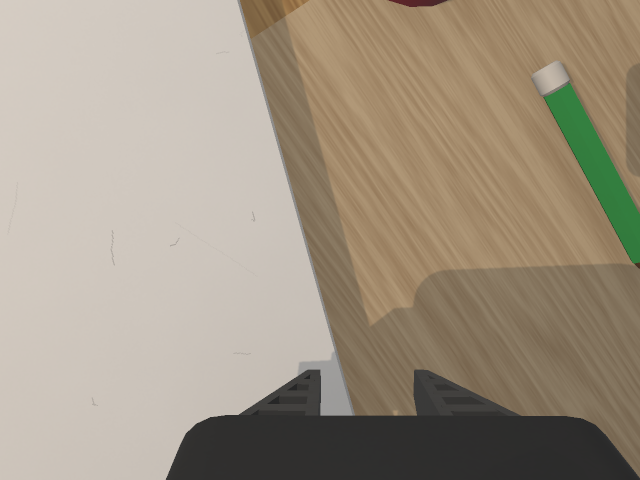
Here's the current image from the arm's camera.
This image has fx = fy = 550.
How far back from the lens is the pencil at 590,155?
I'd estimate 18.5 cm.
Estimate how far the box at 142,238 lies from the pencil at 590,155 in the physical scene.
Looks like 14.6 cm.
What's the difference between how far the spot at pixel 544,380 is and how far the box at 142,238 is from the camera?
Something like 4.0 cm.
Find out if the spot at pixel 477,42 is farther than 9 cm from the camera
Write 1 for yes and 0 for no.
1
